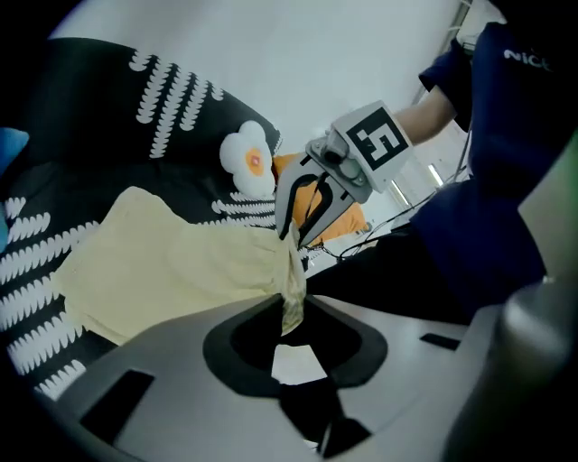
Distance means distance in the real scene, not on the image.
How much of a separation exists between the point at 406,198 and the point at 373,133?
5.04 meters

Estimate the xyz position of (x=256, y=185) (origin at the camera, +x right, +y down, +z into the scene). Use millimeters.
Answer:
(-141, -186, 547)

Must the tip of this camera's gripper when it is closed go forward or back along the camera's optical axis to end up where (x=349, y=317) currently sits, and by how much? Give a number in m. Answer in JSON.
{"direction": "back", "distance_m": 0.045}

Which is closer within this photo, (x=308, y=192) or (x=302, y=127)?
(x=308, y=192)

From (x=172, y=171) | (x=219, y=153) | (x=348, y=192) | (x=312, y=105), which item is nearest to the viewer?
(x=348, y=192)

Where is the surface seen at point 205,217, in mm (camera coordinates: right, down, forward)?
(-222, -31, 326)

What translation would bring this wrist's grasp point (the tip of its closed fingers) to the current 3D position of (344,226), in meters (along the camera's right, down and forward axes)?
(0.252, -0.072, 0.513)

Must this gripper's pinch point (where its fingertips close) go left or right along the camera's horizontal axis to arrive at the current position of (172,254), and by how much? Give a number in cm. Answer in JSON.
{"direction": "left", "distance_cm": 20.0}

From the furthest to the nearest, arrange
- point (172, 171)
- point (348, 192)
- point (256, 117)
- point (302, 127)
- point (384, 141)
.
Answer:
point (302, 127) > point (256, 117) > point (172, 171) > point (348, 192) > point (384, 141)

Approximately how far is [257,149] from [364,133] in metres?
0.53

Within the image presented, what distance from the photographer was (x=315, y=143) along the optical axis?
15.0 centimetres

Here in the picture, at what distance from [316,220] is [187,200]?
34.5cm

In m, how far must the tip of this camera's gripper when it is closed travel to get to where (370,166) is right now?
0.15

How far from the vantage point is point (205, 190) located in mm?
378

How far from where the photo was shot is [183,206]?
0.30 meters

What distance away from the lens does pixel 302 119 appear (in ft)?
2.38

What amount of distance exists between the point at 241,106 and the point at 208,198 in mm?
389

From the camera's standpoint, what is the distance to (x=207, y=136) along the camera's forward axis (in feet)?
1.22

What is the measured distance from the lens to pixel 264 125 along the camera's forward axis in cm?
54.9

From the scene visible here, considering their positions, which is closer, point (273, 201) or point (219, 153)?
point (219, 153)

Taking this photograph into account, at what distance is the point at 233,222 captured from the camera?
1.272 feet

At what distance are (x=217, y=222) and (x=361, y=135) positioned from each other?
36.2cm

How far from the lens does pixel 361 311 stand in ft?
0.23

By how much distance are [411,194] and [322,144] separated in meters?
4.94

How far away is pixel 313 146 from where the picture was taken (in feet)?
0.50

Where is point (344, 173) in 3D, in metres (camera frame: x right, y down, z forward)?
(0.067, -0.069, 0.153)

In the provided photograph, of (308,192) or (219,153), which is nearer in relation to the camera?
(219,153)
